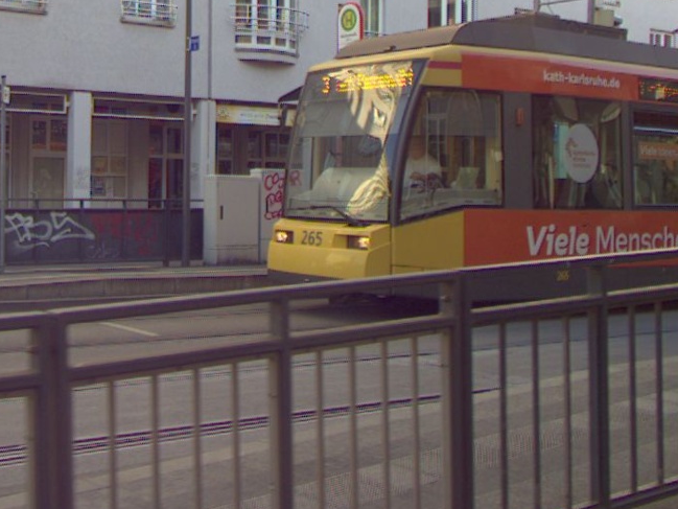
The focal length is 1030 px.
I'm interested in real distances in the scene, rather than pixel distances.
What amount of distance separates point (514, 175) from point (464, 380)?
9.22m

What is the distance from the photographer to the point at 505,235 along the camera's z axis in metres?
12.2

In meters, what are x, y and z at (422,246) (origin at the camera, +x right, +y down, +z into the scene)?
(0.85, -0.09, 11.68)

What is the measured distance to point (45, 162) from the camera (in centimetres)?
2442

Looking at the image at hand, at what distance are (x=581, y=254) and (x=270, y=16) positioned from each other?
15.7 m

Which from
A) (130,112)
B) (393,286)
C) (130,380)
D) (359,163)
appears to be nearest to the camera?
(130,380)

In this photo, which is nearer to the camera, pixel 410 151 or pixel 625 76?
pixel 410 151

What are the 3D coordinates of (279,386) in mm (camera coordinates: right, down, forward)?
(-487, 996, 8317)

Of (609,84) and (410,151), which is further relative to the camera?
(609,84)

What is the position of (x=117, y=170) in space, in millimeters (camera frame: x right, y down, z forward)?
(-5612, -2011, 25916)

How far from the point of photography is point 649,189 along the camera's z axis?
1399 cm

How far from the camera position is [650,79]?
1400 centimetres

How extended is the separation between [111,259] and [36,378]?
612cm

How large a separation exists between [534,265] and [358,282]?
219 centimetres

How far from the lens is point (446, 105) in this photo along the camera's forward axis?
11878 millimetres

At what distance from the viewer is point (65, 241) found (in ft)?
44.9

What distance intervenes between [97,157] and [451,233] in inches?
614

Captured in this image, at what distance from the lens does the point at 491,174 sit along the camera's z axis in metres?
12.4

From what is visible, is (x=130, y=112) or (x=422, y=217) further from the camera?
(x=130, y=112)

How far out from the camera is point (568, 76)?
42.2ft

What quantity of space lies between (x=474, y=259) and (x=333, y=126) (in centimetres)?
219

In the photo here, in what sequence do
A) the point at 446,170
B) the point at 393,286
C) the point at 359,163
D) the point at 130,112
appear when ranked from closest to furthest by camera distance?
the point at 393,286 → the point at 446,170 → the point at 359,163 → the point at 130,112

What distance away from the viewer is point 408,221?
11630mm
